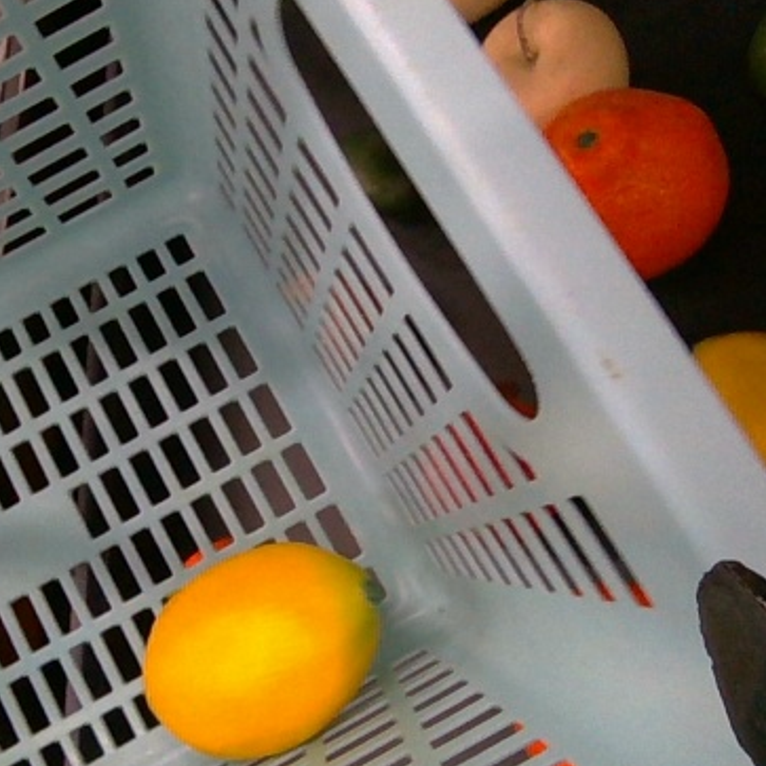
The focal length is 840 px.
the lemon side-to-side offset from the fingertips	left 1 cm
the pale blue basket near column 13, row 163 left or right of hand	left
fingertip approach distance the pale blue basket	22 cm
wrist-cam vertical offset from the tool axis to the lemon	down 13 cm
